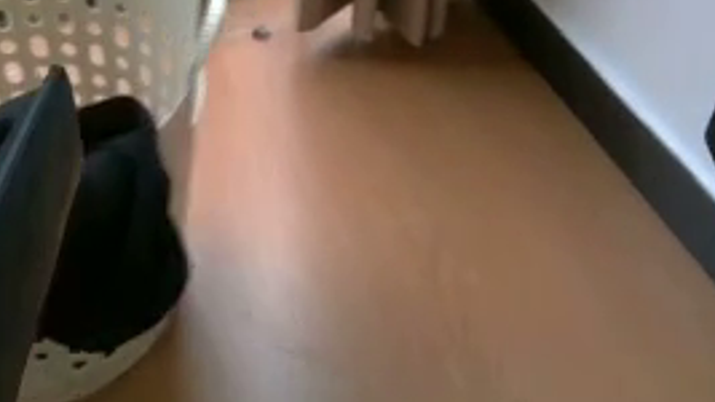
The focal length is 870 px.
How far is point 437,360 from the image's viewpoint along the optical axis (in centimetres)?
92.2

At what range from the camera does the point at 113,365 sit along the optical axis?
2.694ft

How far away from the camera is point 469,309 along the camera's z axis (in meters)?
0.969

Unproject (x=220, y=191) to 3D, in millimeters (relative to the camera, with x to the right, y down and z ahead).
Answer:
(-170, -12, 1074)

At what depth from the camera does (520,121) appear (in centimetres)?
119.6

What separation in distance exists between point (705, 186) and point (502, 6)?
0.454 meters

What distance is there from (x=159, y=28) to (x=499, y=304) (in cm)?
47.6

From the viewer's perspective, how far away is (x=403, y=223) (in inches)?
41.52

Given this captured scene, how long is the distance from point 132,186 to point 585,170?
70.1cm

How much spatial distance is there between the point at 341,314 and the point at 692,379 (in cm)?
37.5

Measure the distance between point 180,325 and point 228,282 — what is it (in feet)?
0.253

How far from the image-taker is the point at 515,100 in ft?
4.033

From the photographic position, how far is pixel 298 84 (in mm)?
1234

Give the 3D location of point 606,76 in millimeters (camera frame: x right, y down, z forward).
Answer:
(325, -163, 1127)

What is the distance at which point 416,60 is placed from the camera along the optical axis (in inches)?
50.69

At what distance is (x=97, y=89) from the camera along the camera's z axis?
36.94 inches

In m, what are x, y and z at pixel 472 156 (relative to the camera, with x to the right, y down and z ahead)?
(0.152, -0.059, 1.143)
